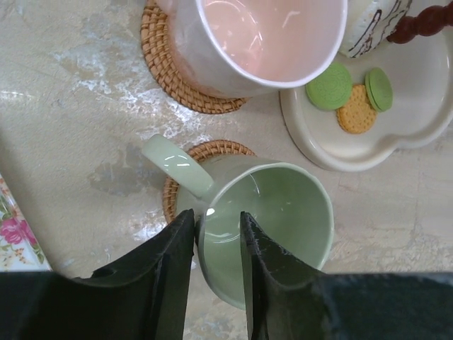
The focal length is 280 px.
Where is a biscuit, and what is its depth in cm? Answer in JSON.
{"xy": [356, 117], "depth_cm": 27.0}
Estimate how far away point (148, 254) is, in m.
0.088
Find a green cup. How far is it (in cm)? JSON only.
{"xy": [285, 198], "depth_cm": 19.7}
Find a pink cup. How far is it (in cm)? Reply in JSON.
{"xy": [271, 45], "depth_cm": 21.1}
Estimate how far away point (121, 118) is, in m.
0.204
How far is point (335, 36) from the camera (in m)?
0.154
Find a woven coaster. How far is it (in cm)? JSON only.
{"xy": [207, 150], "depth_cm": 22.8}
